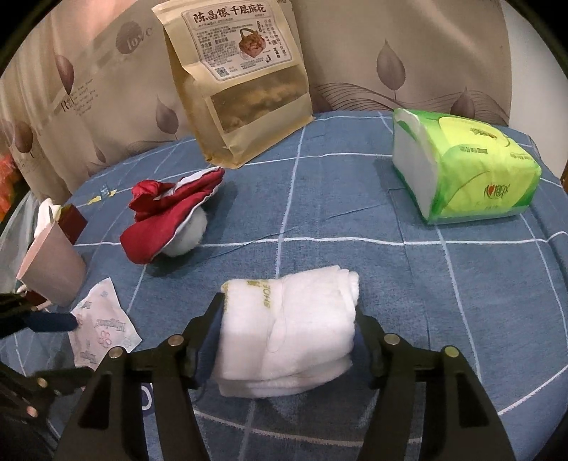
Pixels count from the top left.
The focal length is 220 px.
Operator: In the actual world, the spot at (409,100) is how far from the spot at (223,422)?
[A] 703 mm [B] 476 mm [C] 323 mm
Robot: B
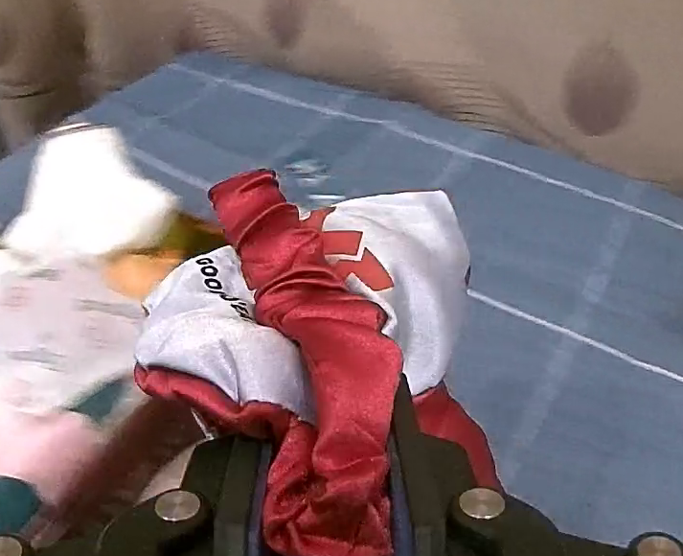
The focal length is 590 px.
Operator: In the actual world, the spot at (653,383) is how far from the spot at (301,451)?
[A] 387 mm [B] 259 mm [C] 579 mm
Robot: B
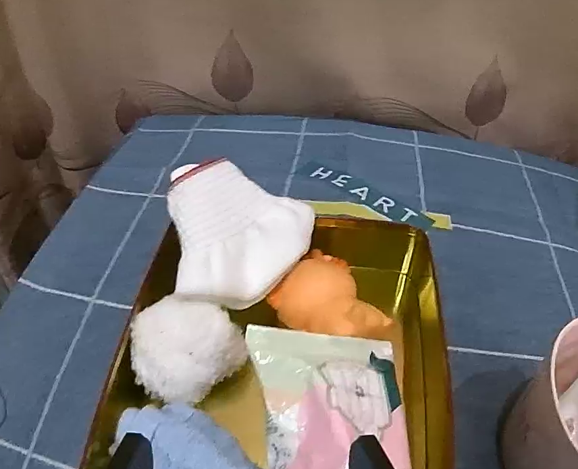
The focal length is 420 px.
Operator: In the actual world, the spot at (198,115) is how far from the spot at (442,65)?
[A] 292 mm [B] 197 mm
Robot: A
